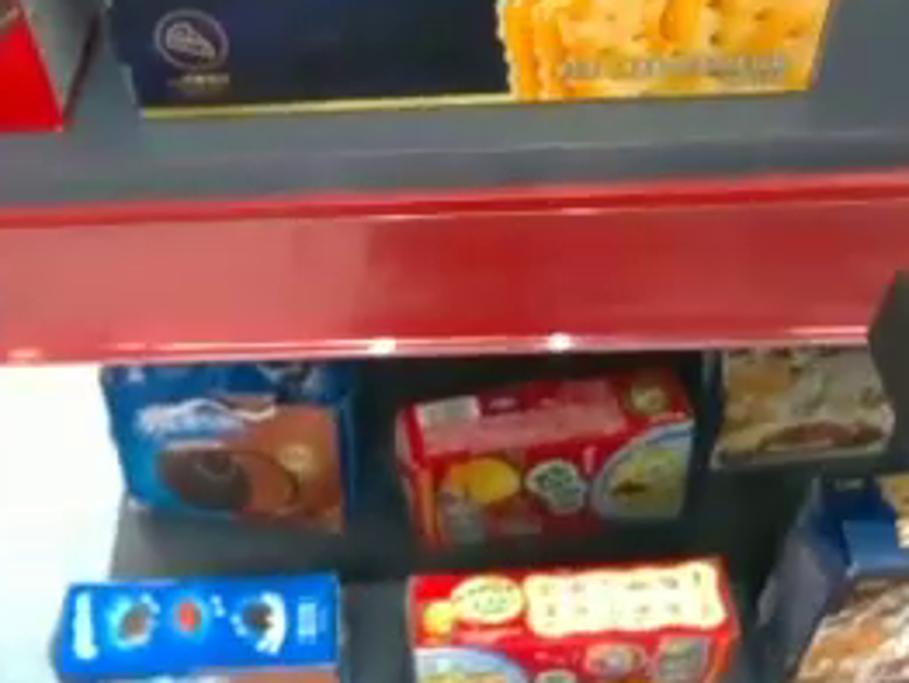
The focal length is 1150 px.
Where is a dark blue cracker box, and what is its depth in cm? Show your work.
Position in the image: (196, 660)
Edges: (53, 665), (341, 654)
Apparent span = √((341 − 53)² + (665 − 654)²) = 288 px
Real span ≈ 13.9 cm
Depth = focal length × real span / apparent span = 1150 × 13.9 / 288 = 55.5 cm
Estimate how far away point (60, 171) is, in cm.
27.7
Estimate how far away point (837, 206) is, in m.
0.26
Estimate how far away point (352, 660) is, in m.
0.60
